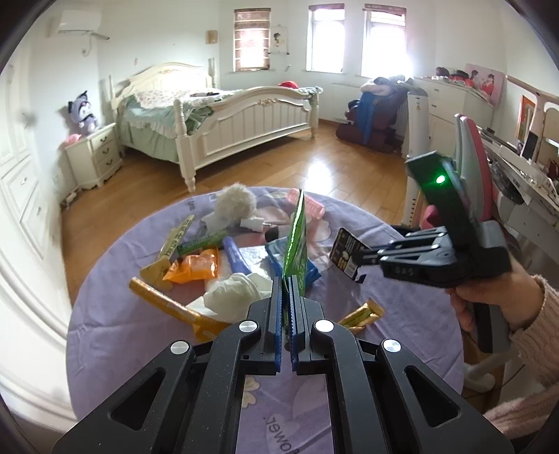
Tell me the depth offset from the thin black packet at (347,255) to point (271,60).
Around 2.72 m deeper.

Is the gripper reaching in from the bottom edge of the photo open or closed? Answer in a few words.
Closed, or nearly so.

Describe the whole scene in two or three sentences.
A purplish table in a bedroom is covered with a pile of crumpled wrappers and other litter, and a black gripper reaches toward it from the bottom of the view. On the right, a person's hand holds another black gripping device near a dark packet. Behind the table are a white bed, a nightstand and a wooden floor lit by windows.

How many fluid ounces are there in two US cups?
There are 16 US fluid ounces in two US cups.

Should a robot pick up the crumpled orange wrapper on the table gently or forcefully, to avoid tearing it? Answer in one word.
Gently

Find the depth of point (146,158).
About 2.13 m from the camera.

